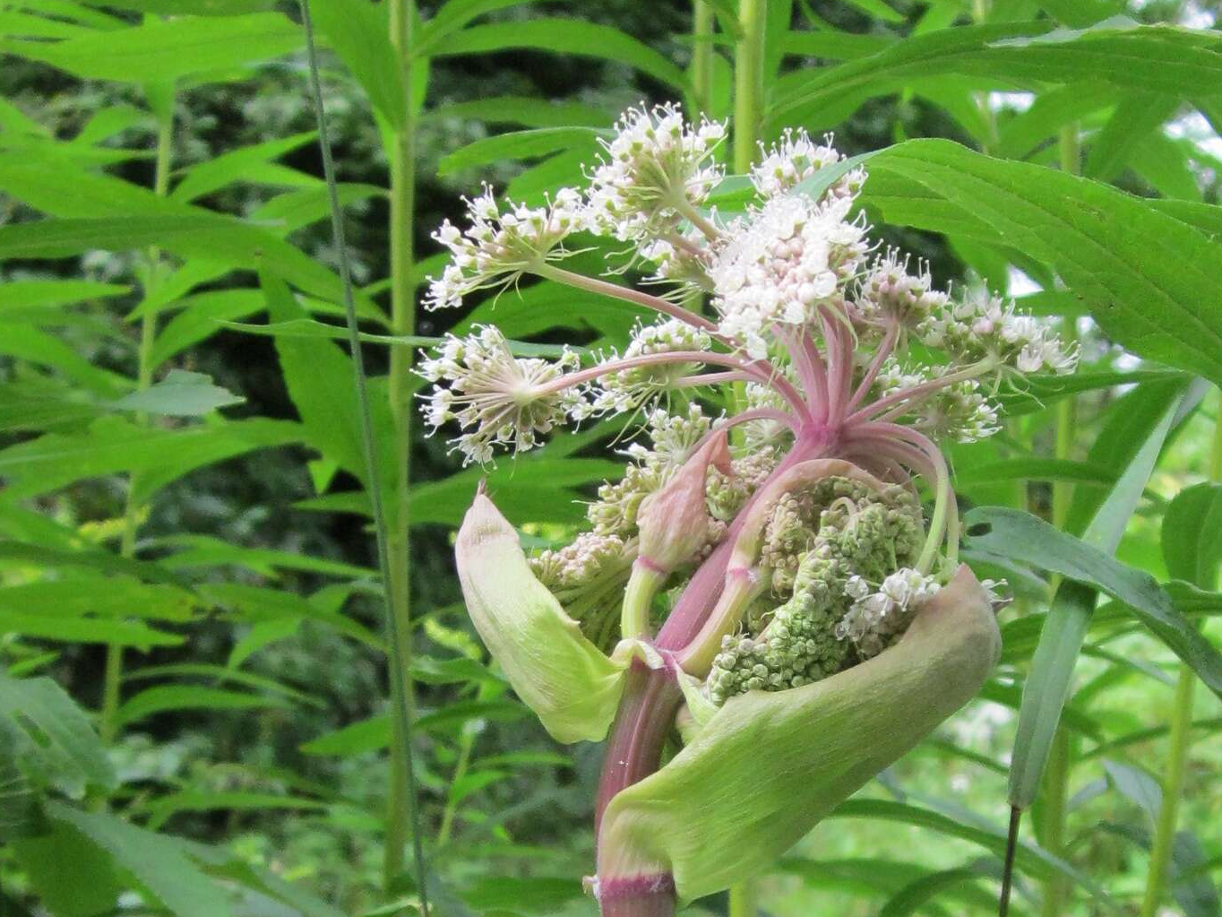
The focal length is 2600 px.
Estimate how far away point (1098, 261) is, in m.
0.44
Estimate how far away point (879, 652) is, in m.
0.40
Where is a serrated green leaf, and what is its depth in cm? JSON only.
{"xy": [1180, 313], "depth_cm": 44.6}
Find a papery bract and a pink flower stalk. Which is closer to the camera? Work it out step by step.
Papery bract: at (796, 751), depth ≈ 38.7 cm
Pink flower stalk: at (728, 423), depth ≈ 43.3 cm
Depths: 38.7 < 43.3
Answer: papery bract
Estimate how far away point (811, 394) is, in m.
0.42
